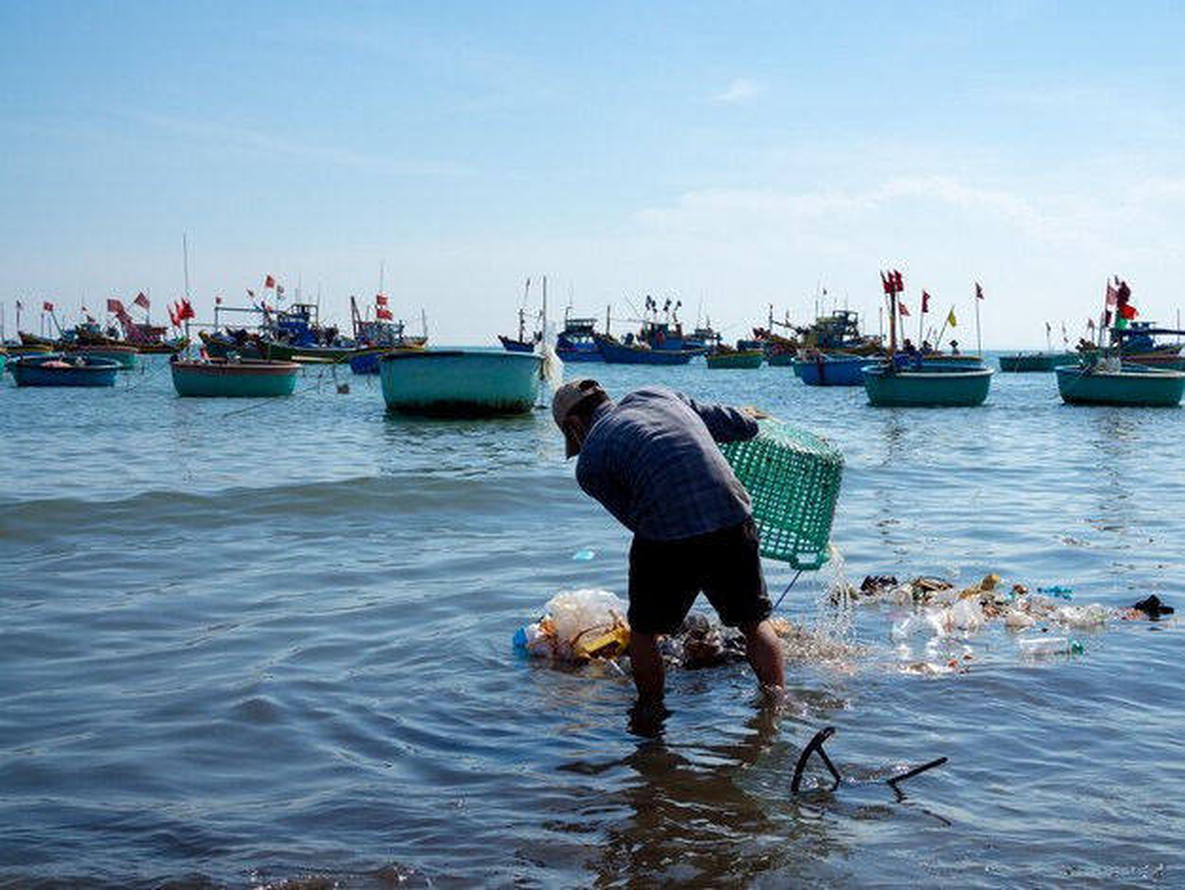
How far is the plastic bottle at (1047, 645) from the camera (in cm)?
605.9
